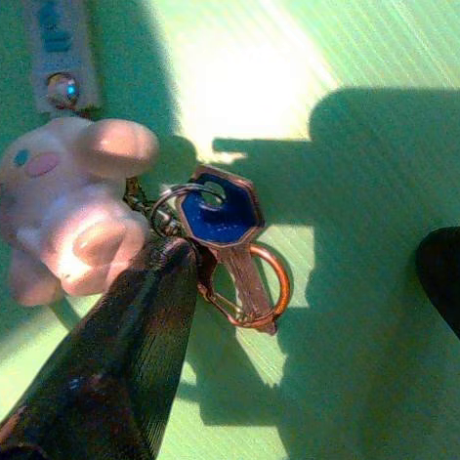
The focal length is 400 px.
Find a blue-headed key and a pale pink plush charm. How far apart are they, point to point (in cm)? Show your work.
Blue-headed key: at (221, 218), depth: about 10.0 cm
Pale pink plush charm: at (62, 201), depth: about 7.8 cm
Offset in the image plane: about 2.8 cm
Depth offset = 10.0 - 7.8 = 2.2 cm
Distance = sqrt(offset in the image plane^2 + depth offset^2) = sqrt(2.8^2 + 2.2^2) = 3.6 cm
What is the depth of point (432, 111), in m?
0.099
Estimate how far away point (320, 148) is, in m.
0.101
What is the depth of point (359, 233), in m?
0.104
